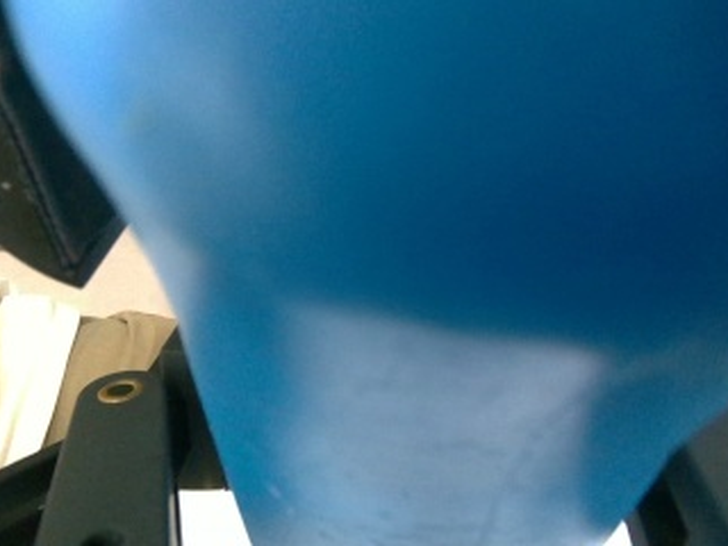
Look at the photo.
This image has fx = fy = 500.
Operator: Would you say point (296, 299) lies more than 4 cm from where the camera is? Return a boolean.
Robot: true
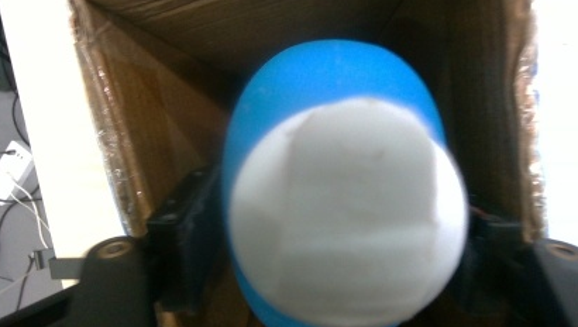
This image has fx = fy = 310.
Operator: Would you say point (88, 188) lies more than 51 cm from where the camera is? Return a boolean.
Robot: false
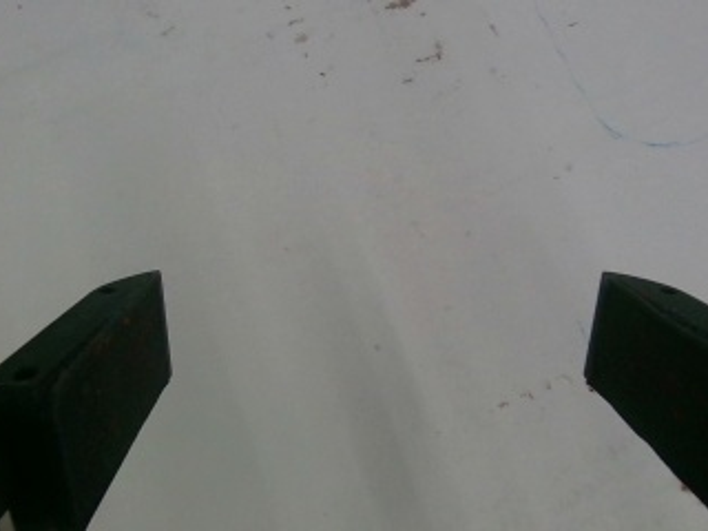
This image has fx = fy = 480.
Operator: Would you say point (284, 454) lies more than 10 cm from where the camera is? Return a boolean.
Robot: true
